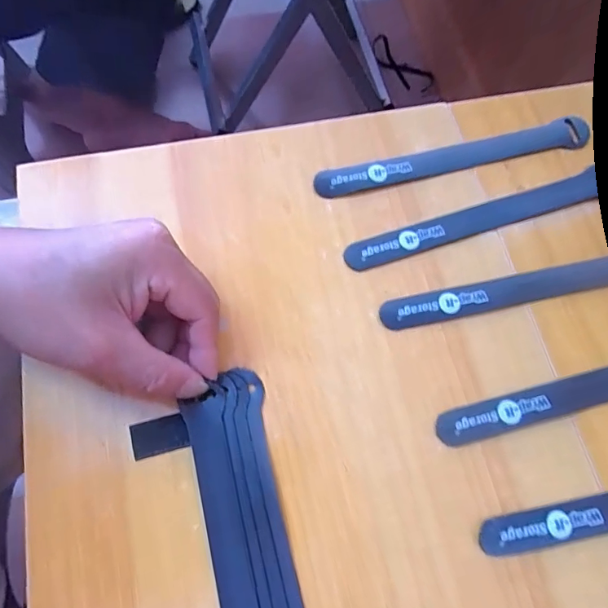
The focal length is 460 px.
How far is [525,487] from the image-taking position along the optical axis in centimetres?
24.8

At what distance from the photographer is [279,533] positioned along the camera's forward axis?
9.56 inches

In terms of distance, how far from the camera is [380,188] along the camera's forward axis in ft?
1.010

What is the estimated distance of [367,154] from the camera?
0.310 metres

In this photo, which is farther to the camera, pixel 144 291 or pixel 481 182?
pixel 481 182

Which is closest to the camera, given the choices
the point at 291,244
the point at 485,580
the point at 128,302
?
the point at 128,302

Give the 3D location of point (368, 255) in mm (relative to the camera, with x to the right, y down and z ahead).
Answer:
(41, -31, 290)

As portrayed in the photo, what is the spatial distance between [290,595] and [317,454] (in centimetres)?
6.8

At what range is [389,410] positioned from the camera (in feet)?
0.856

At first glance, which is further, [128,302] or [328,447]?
[328,447]

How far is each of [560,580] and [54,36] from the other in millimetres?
964

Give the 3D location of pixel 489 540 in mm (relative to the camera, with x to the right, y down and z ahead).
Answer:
(95, 122, 237)

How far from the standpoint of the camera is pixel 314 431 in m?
0.256

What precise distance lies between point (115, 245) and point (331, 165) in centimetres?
15.8

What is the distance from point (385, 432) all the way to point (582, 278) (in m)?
0.160

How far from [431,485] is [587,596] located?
90mm

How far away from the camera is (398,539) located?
240 millimetres

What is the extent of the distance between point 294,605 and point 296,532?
32 mm

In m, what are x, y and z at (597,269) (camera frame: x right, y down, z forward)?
(0.187, -0.022, 0.293)

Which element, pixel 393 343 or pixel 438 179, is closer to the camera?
pixel 393 343

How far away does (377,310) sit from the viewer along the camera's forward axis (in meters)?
0.279

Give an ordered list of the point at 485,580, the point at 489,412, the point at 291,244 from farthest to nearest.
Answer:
the point at 291,244 → the point at 489,412 → the point at 485,580

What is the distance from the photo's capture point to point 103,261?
0.203m
